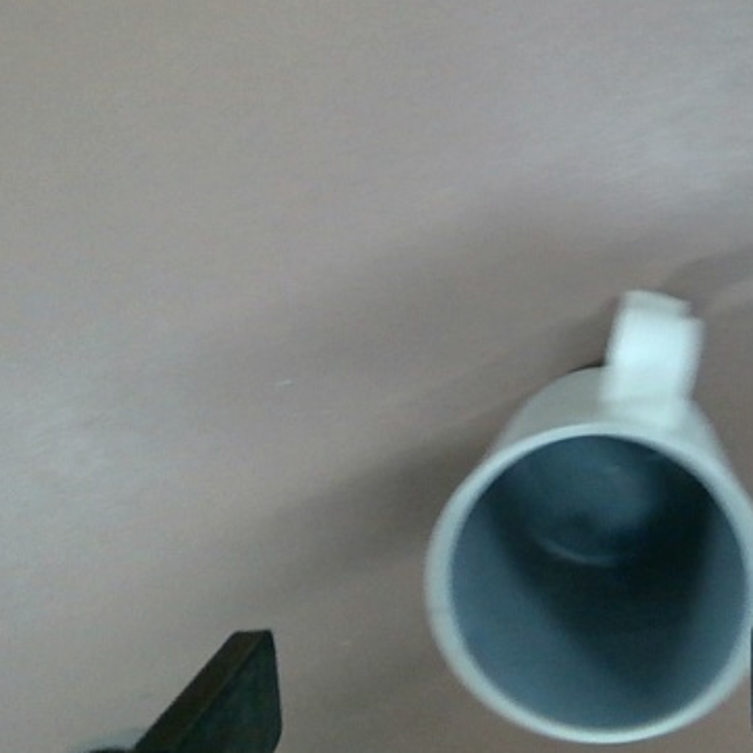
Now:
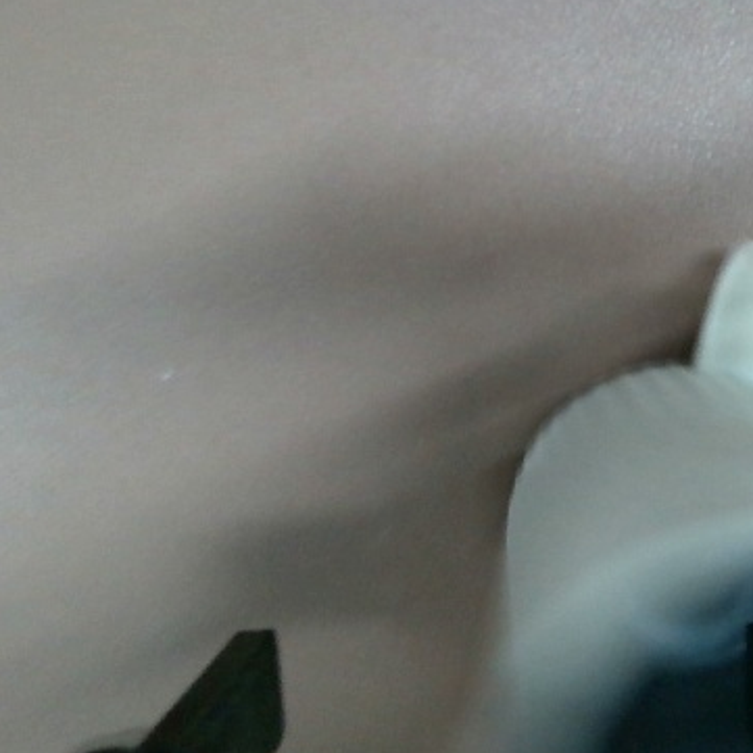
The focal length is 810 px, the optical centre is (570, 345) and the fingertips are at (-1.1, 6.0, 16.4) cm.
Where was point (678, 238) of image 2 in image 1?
[596, 289]
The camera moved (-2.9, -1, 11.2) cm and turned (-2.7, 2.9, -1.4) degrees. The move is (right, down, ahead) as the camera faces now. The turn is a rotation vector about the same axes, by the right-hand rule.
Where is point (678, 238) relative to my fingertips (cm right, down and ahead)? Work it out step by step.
Match in image 1: (596, 289)
Lens distortion: small
Corrected for the turn = (596, 289) rotated by (2.7, -2.9, 1.4) degrees = (557, 251)
Parallax in x = 557 − 678 = -121 px
Pixels from centre = 557 − 570 = -13 px
Depth = (focal length × move right − pixels from centre × move ahead) / parallax = (810 × (-2.9) − (-13) × 11.2) / (-121) = (-2349 − (-145.6)) / (-121) = -2203.4 / (-121) = 18.2 cm
Right of the camera = (x − centre x) × depth / focal length = (678 − 570) × 18.2 / 810 = 2.4 cm
Down from the camera = (y − centre y) × depth / focal length = (238 − 345) × 18.2 / 810 = -2.4 cm
From the fingertips = (right, down, depth) − fingertips = (2.4, -2.4, 18.2) − (-1.1, 6.0, 16.4) = (3.5, -8.4, 1.8) cm
Between the fingers? no
